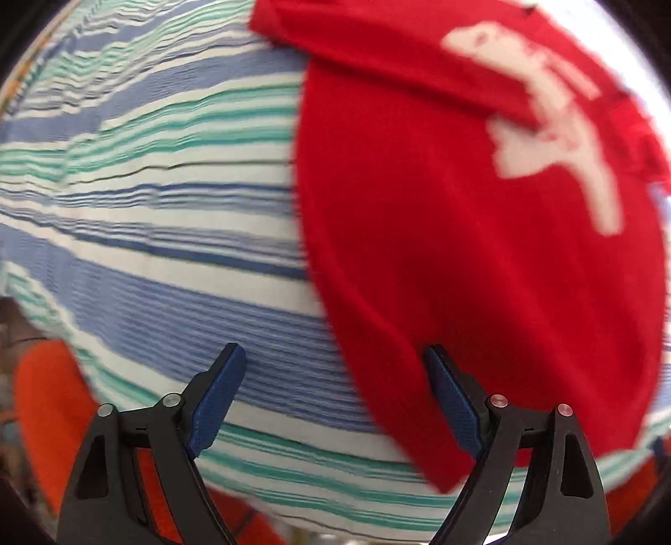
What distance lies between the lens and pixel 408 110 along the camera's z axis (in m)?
0.121

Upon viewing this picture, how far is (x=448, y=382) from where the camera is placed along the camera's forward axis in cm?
8.9

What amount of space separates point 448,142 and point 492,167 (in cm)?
3.0

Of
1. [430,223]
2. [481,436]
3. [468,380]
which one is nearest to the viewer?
[481,436]

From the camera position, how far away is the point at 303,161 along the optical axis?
129 millimetres

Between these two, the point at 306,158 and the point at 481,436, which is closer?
the point at 481,436

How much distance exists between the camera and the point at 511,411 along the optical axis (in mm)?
61

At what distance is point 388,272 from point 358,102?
101 millimetres

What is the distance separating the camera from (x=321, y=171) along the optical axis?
5.00 inches

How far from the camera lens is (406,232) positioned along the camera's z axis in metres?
0.118

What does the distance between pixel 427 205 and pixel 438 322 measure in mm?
57

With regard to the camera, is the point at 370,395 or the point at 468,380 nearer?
the point at 468,380

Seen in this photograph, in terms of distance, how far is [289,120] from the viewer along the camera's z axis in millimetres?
135

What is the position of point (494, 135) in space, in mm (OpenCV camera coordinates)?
(99, -88, 117)

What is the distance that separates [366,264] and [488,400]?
81mm

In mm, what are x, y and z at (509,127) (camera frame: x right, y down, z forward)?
(114, -97, 116)

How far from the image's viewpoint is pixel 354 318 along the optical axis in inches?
4.69
